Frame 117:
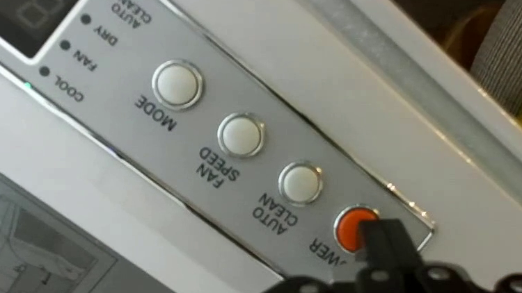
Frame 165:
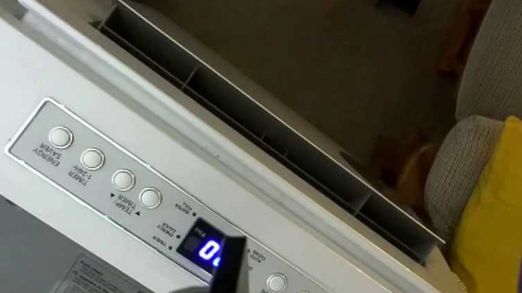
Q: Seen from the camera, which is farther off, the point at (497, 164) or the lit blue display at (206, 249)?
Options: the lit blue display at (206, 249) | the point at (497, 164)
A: the point at (497, 164)
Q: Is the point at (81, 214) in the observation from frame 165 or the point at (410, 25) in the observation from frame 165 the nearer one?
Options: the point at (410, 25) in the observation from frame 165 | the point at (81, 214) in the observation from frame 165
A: the point at (81, 214) in the observation from frame 165
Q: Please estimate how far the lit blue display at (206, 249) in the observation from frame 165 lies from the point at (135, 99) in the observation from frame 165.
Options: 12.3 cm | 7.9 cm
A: 12.3 cm
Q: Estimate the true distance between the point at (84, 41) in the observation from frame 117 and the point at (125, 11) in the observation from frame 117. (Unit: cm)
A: 1.5 cm
